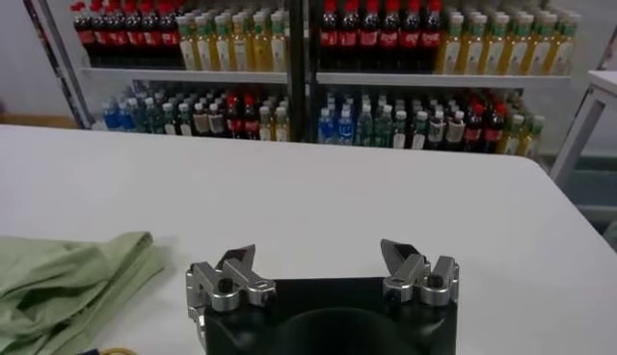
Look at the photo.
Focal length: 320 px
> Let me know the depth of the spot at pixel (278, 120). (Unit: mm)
1327 mm.
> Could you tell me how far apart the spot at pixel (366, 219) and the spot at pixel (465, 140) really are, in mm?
1029 mm.
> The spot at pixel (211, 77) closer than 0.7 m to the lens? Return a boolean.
False
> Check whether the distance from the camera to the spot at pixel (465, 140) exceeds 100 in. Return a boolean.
False
